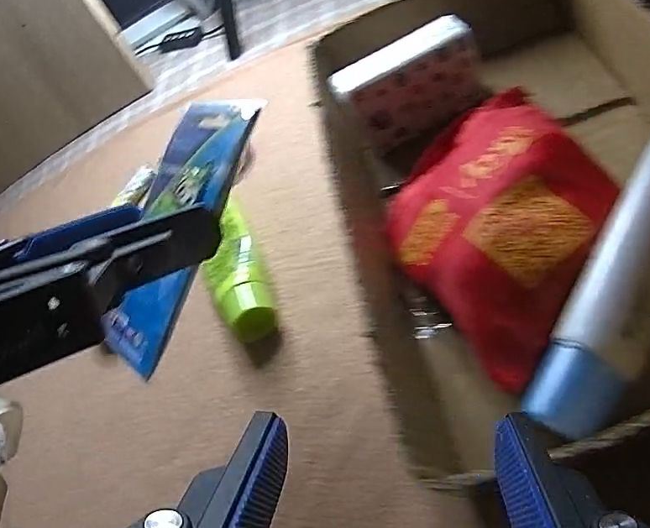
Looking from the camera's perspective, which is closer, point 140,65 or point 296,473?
point 296,473

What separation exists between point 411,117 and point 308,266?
10.2 centimetres

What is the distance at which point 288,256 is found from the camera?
0.309 m

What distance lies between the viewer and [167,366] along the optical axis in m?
0.315

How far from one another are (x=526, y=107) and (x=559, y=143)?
3.7 cm

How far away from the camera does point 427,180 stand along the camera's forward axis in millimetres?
238

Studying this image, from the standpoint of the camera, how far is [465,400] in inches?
8.50

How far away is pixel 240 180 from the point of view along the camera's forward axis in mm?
365

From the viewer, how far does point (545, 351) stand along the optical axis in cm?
17.7

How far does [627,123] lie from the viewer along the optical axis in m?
0.238

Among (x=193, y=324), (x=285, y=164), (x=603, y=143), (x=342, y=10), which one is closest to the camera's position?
(x=603, y=143)

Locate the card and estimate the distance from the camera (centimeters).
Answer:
(197, 162), 19.2 centimeters

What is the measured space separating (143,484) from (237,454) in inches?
8.97

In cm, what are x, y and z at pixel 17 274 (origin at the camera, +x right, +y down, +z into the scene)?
(-8.3, 0.2, 12.2)

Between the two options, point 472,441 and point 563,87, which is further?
point 563,87

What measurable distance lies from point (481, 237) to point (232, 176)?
96 millimetres

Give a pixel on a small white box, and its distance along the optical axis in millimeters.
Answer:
(411,86), 261 millimeters

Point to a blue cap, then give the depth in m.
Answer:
(573, 390), 0.157 m

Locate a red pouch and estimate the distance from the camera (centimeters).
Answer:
(495, 230), 19.1 centimeters

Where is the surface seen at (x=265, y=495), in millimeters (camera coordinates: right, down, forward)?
(-13, 46, 97)

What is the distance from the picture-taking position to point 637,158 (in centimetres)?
22.7
